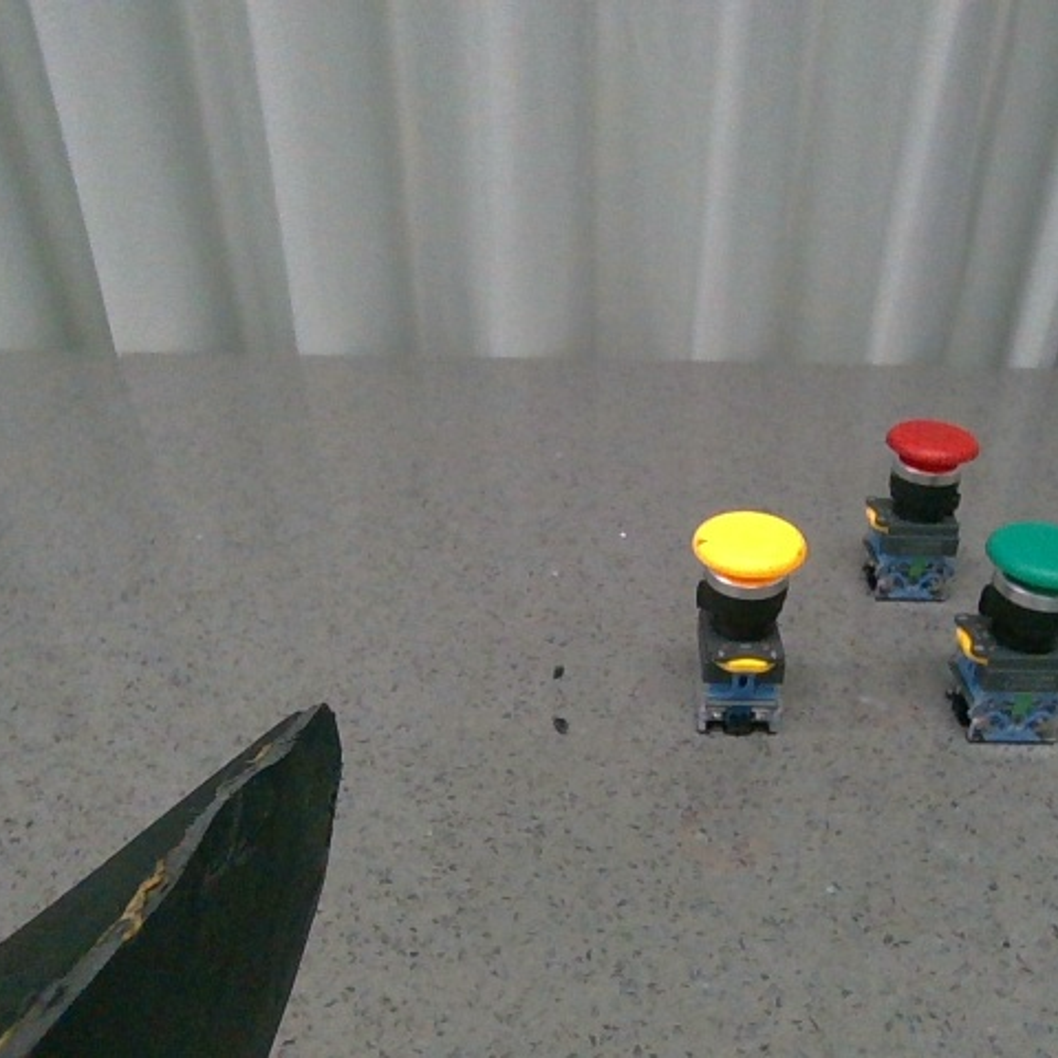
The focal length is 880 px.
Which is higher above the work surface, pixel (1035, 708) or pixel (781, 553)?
pixel (781, 553)

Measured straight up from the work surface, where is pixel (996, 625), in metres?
0.045

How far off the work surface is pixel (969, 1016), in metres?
0.000

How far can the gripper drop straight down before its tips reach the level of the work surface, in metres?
0.153

